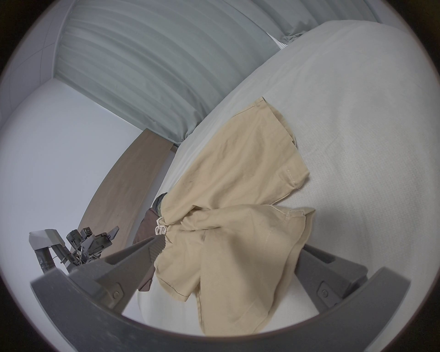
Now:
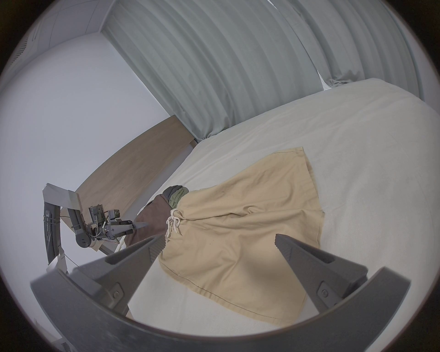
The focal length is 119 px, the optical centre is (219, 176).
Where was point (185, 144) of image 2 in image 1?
[166, 152]
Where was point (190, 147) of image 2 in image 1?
[172, 153]
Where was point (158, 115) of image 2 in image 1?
[131, 134]
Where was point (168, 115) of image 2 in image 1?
[141, 130]
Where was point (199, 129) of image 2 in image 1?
[175, 133]
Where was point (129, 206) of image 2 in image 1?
[129, 231]
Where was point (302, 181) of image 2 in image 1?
[273, 133]
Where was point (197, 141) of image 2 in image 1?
[177, 145]
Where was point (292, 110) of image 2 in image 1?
[254, 78]
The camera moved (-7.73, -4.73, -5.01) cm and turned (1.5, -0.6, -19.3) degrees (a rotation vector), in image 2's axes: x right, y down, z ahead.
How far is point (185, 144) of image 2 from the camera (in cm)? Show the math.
In image 1: (166, 152)
Lens distortion: small
Without the rotation = (166, 152) rotated by (-1.5, 0.6, 19.3) degrees = (178, 140)
Shift in x = 178 − 185 = -7 px, too small to triangulate
Depth ≈ 133.7 cm
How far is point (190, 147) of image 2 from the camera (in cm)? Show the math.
In image 1: (172, 153)
Lens distortion: small
Without the rotation = (172, 153) rotated by (-1.5, 0.6, 19.3) degrees = (183, 142)
Shift in x = 183 − 190 = -7 px, too small to triangulate
Depth ≈ 144.8 cm
